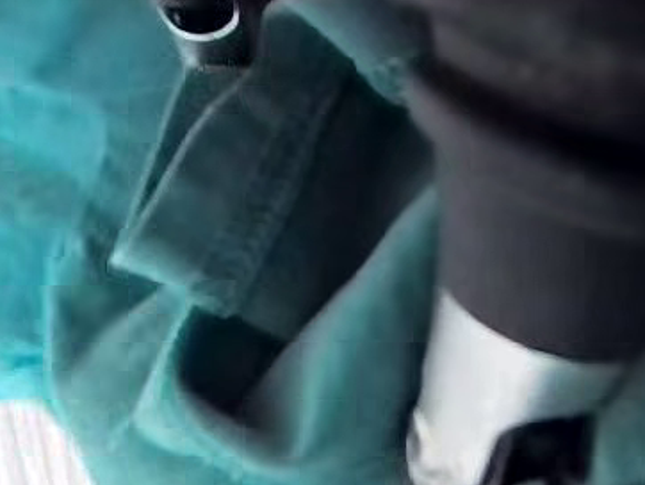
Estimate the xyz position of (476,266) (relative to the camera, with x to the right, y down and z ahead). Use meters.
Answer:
(0.017, 0.003, 0.059)

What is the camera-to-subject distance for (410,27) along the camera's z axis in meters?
0.078

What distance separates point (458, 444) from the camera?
7.3cm

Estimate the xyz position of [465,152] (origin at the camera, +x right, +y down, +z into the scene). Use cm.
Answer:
(1.4, -0.9, 5.2)

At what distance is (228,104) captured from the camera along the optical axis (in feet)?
0.295

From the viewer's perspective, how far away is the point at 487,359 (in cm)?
6.4

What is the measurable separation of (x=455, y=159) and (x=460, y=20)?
0.014 meters

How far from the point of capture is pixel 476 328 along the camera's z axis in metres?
0.063

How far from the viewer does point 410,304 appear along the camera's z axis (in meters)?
0.080

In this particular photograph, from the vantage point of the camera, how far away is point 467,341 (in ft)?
0.213

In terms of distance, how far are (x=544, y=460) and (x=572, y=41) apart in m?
0.055

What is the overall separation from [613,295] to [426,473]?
0.041 m

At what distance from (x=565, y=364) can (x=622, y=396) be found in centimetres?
1.3

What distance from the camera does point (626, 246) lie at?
0.160 ft

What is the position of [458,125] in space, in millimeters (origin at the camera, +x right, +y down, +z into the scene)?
(13, -12, 51)

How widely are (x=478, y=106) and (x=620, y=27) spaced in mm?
14

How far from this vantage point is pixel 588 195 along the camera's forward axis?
0.046m
